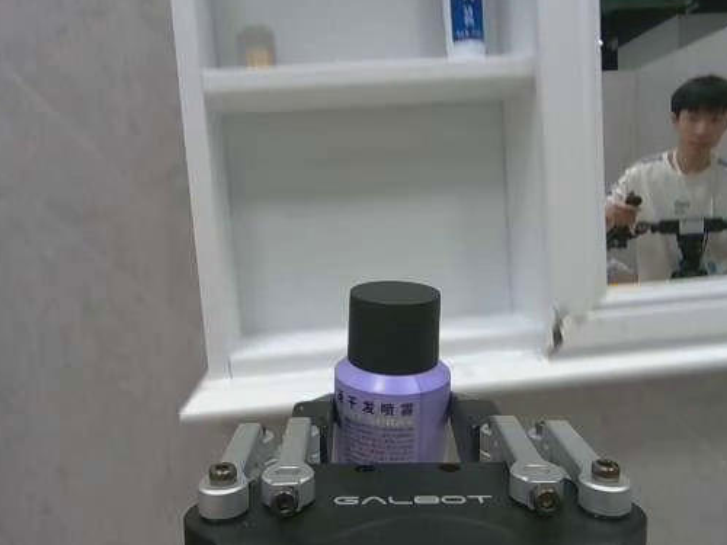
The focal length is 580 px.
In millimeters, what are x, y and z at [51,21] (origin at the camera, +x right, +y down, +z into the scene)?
(-268, -217, 492)

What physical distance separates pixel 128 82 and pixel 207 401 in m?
0.290

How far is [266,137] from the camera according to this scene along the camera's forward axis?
1.663 feet

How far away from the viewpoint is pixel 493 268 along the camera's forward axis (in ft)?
1.772

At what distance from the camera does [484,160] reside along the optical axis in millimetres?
531

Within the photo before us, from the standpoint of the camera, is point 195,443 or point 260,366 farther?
point 195,443

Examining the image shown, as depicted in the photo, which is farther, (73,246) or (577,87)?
(73,246)

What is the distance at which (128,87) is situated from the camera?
50.1 cm

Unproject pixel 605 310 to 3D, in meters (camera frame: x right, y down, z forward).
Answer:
(0.193, 0.030, 0.453)

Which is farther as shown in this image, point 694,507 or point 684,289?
point 694,507

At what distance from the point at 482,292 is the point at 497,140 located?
14.3cm

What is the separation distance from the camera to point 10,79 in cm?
49.5

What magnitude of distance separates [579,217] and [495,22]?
0.192 meters

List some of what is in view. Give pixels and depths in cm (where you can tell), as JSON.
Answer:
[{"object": "small purple bottle", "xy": [391, 393]}, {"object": "lowest open shelf", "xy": [370, 224], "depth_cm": 52.6}]

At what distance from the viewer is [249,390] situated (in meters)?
0.428

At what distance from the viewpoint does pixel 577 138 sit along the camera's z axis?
0.438m

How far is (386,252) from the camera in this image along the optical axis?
0.531 m

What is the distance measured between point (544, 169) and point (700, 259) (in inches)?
8.10
